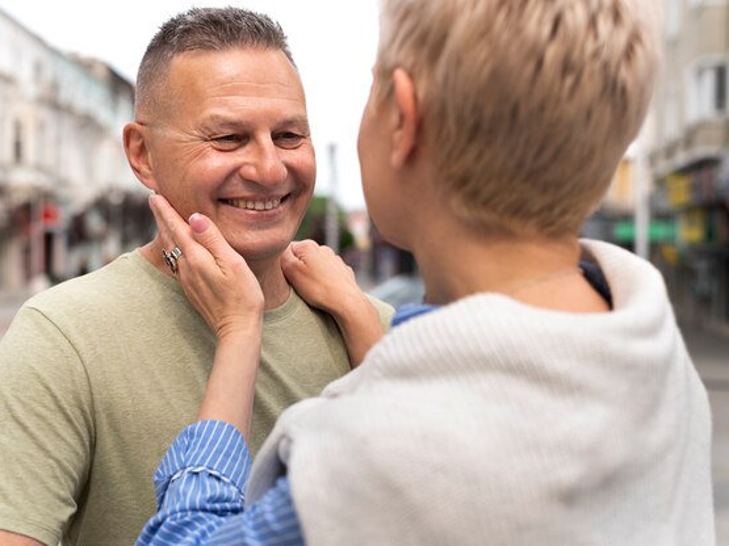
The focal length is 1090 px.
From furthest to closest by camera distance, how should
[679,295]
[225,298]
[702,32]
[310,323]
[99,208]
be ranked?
[99,208]
[679,295]
[702,32]
[310,323]
[225,298]

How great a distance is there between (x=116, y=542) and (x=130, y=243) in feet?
194

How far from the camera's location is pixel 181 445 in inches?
55.8

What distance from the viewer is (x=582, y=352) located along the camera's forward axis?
3.71 ft

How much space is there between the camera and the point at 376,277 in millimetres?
69015

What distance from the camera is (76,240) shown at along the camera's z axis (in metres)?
50.9

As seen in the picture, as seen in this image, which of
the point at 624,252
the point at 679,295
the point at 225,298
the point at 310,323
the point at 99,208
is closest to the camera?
the point at 624,252

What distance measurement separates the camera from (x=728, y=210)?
2690 centimetres

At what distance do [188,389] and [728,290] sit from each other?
1114 inches

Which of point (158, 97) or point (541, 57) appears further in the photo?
point (158, 97)

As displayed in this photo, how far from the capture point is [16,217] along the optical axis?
4162 centimetres

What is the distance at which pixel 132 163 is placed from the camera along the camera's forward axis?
7.23ft

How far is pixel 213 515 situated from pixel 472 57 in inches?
24.3

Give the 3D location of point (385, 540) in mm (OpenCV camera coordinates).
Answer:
(21, 273, 1120)

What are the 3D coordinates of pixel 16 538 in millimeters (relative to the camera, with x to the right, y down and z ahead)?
(-527, 403, 1651)

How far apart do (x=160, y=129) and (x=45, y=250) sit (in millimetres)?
50501

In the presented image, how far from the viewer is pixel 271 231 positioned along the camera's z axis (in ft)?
6.84

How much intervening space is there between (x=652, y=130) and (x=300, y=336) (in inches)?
1436

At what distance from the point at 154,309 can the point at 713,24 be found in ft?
87.0

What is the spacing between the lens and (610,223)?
3752 centimetres

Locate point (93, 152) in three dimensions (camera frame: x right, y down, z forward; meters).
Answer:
(-14.01, -6.22, 56.52)

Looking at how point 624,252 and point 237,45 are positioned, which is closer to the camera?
point 624,252

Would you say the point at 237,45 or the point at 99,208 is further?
the point at 99,208
